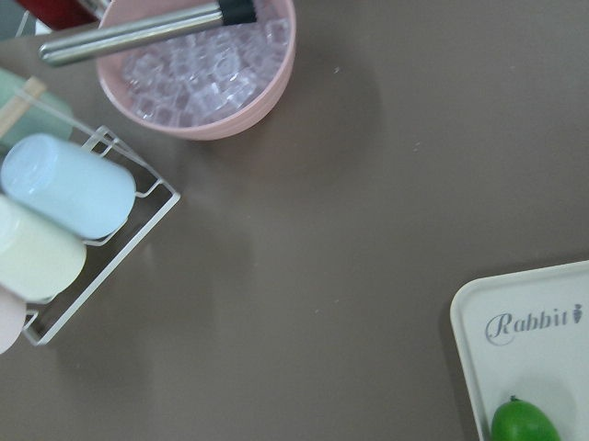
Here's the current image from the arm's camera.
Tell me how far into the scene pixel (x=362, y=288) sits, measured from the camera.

17.0 inches

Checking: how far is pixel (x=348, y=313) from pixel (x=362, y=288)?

1.1 inches

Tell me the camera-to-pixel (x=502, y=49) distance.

18.1 inches

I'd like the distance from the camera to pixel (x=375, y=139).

18.2 inches

